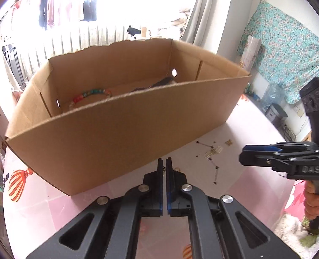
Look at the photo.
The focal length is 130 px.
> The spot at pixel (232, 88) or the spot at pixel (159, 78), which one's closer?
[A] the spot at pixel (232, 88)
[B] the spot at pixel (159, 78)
A
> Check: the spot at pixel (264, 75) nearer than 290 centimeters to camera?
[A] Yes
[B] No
A
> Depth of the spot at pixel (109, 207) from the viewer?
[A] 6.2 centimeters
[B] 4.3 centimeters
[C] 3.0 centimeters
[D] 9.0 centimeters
A
